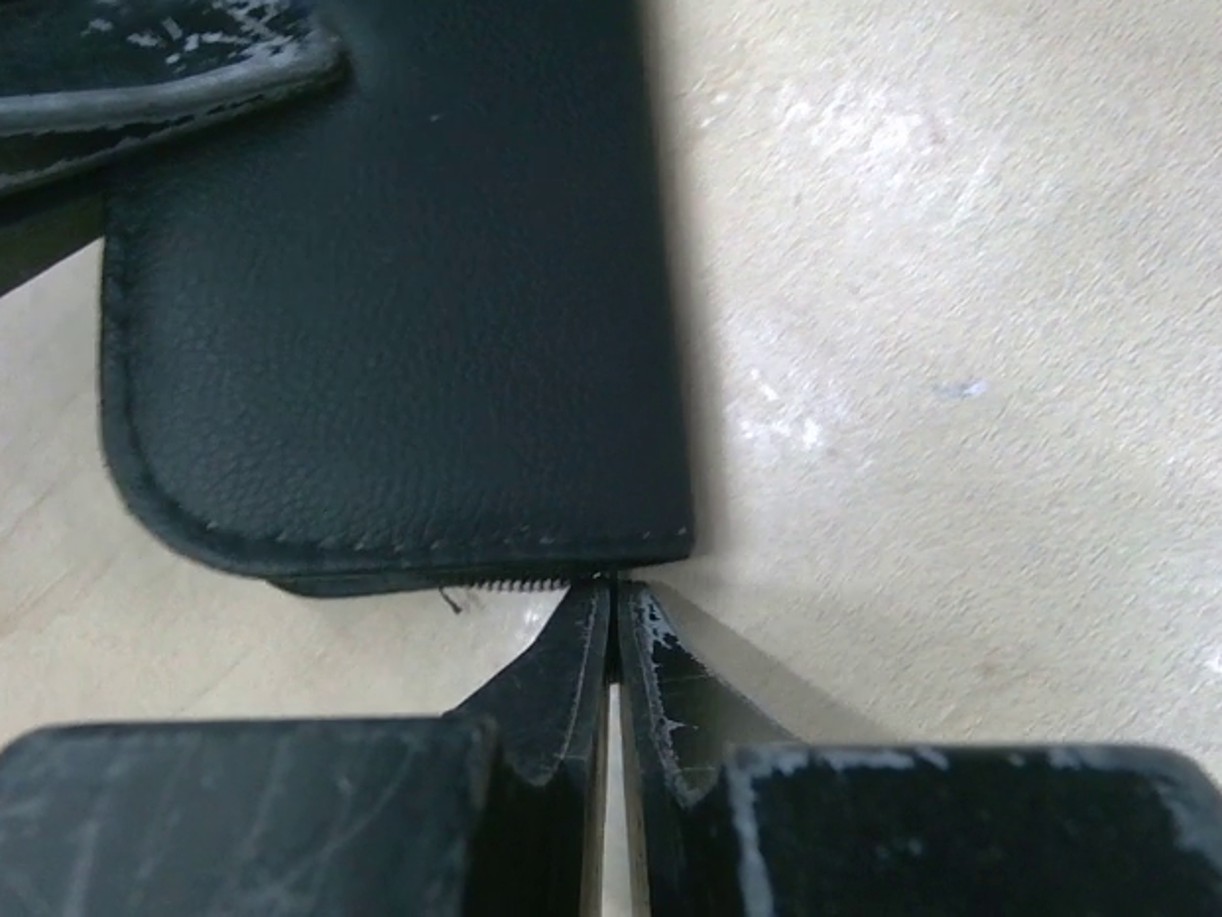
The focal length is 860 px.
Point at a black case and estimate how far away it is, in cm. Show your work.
Pixel: (394, 384)
Opposite edges: (103, 298), (666, 256)
Size in pixels = √((666 - 103)² + (298 - 256)²) = 565 px
True size ≈ 9.0 cm
Depth = focal length × true size / size in pixels = 860 × 9.0 / 565 = 13.7 cm
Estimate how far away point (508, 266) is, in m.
0.143
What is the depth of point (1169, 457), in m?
0.124
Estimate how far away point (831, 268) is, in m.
0.149
